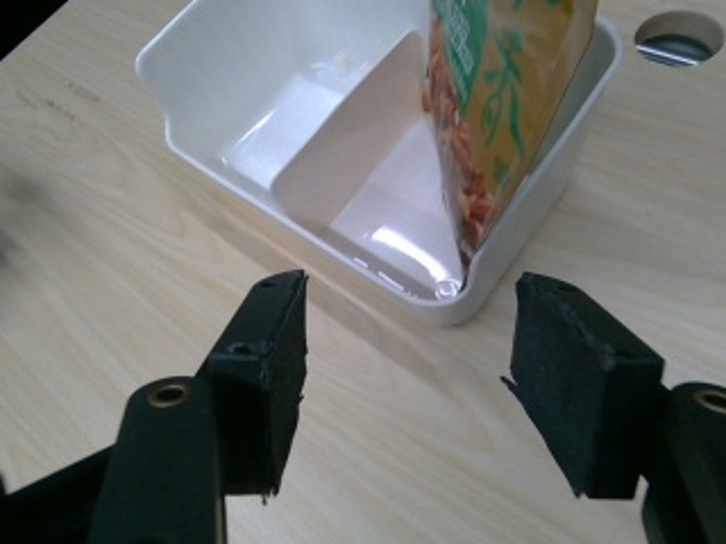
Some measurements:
Quick one: depth of the spot at (x=579, y=168)? Roughly is fine. Answer: roughly 29 cm
How far away from the viewer does the spot at (x=418, y=64) sit? Roughly is fine. Answer: roughly 29 cm
Estimate how far from the lens the spot at (x=618, y=82) is. Roughly is fine. Answer: roughly 31 cm
Does the camera see the spot at (x=332, y=368) from a shorter distance than the spot at (x=591, y=320)? (yes/no) Answer: no
Distance, the spot at (x=216, y=266) to the spot at (x=591, y=320)? Roughly is fine. Answer: roughly 28 cm
